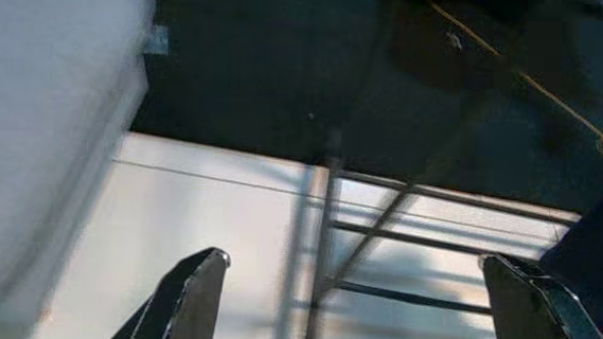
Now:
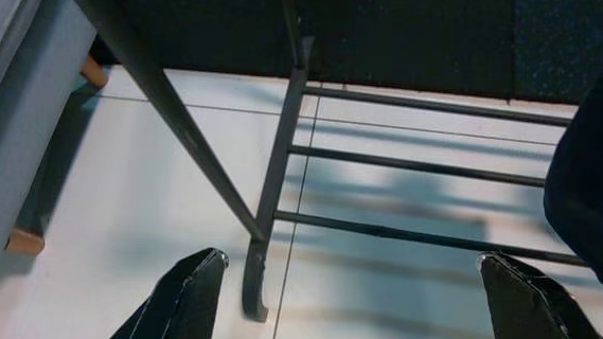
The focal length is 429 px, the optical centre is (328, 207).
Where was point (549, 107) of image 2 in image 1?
[507, 207]
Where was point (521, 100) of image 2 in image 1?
[487, 199]
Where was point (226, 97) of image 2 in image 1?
[244, 173]
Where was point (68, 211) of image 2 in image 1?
[76, 273]
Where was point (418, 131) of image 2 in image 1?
[413, 218]
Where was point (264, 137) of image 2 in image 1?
[284, 212]
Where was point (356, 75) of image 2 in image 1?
[360, 166]
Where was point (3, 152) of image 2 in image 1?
[79, 206]
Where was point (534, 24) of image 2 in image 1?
[488, 143]
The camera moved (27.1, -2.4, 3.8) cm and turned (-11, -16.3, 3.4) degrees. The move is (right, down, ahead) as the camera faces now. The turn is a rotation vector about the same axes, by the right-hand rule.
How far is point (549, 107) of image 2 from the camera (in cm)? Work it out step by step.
In image 1: (507, 207)
Lens distortion: small
With the camera's turn undone = (507, 207) rotated by (11, 16.3, -3.4) degrees = (679, 98)
Parallax in x = 679 - 549 = 130 px
Pixels from centre = 679 - 328 = 351 px
Depth = (focal length * move right - pixels from centre * move ahead) / parallax = (429 * 27.1 - 351 * 3.8) / 130 = (11625.9 - 1333.8) / 130 = 10292.1 / 130 = 79.2 cm
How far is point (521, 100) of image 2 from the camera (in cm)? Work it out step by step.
In image 1: (487, 199)
Lens distortion: small
With the camera's turn undone = (487, 199) rotated by (11, 16.3, -3.4) degrees = (651, 90)
Parallax in x = 651 - 521 = 130 px
Pixels from centre = 651 - 328 = 323 px
Depth = (focal length * move right - pixels from centre * move ahead) / parallax = (429 * 27.1 - 323 * 3.8) / 130 = (11625.9 - 1227.4) / 130 = 10398.5 / 130 = 80.0 cm
